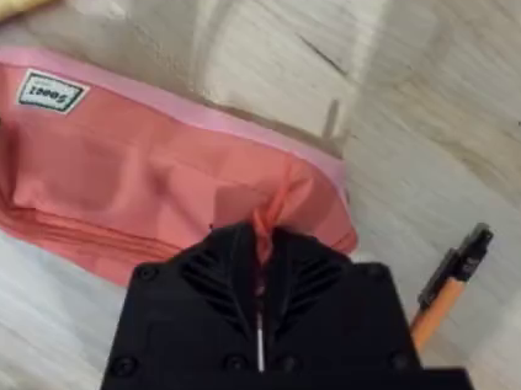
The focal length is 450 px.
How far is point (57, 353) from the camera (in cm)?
38.8
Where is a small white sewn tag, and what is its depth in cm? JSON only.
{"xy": [48, 91], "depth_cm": 22.9}
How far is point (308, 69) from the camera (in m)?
0.231
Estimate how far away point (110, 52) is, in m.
0.250
